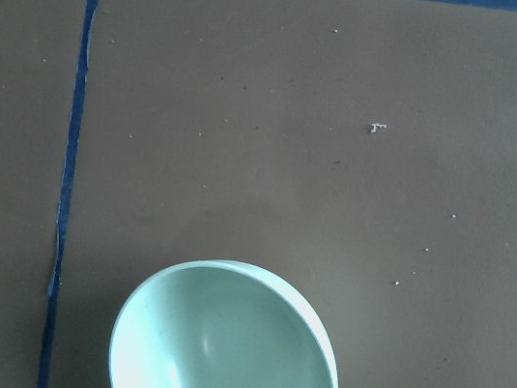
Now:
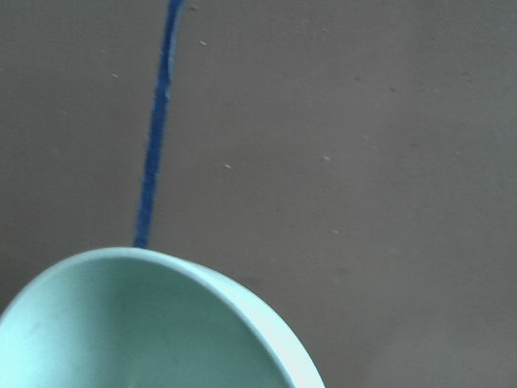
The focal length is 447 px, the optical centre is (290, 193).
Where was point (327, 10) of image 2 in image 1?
[200, 25]
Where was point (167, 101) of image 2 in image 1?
[85, 83]
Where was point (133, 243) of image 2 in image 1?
[61, 191]
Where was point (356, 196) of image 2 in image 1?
[217, 162]
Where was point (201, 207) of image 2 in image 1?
[111, 166]
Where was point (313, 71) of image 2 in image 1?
[190, 69]
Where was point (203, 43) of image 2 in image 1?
[112, 40]
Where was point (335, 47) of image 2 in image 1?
[206, 54]
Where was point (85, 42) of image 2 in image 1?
[20, 30]
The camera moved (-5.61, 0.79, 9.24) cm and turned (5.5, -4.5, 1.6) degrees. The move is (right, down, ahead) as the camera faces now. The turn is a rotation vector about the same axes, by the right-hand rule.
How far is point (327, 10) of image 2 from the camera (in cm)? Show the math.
Match in image 1: (200, 25)
Lens distortion: small
Corrected for the turn = (200, 25) rotated by (-5.5, 4.5, -1.6) degrees = (234, 76)
Disparity in x = 234 - 327 = -93 px
Pixels from centre = 234 - 290 = -56 px
Depth = (focal length * move right - pixels from centre * move ahead) / disparity = (447 * (-5.61) - (-56) * 9.24) / (-93) = (-2507.67 - (-517.44)) / (-93) = -1990.23 / (-93) = 21.4 cm
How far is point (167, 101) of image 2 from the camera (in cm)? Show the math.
Match in image 1: (85, 83)
Lens distortion: small
Corrected for the turn = (85, 83) rotated by (-5.5, 4.5, -1.6) degrees = (127, 135)
Disparity in x = 127 - 167 = -40 px
Pixels from centre = 127 - 290 = -163 px
Depth = (focal length * move right - pixels from centre * move ahead) / disparity = (447 * (-5.61) - (-163) * 9.24) / (-40) = (-2507.67 - (-1506.12)) / (-40) = -1001.55 / (-40) = 25.0 cm
